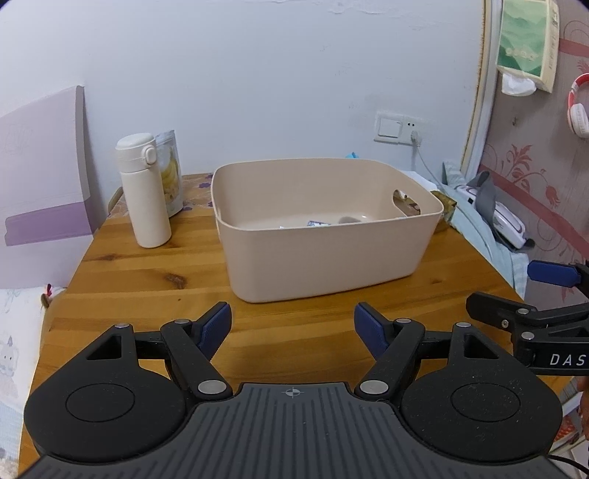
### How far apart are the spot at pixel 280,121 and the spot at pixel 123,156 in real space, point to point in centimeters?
Around 43.2 centimeters.

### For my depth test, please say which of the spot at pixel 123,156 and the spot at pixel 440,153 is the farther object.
The spot at pixel 440,153.

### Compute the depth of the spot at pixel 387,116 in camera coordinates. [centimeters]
Around 69.4 centimeters.

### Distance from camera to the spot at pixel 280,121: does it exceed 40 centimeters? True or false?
True.

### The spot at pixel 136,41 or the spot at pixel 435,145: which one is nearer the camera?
The spot at pixel 136,41.

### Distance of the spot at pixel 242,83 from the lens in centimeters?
Around 57.3 centimeters.

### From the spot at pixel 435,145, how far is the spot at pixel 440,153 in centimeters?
Around 4.1 centimeters.

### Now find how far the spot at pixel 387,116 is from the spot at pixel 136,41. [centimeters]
Around 69.8 centimeters.

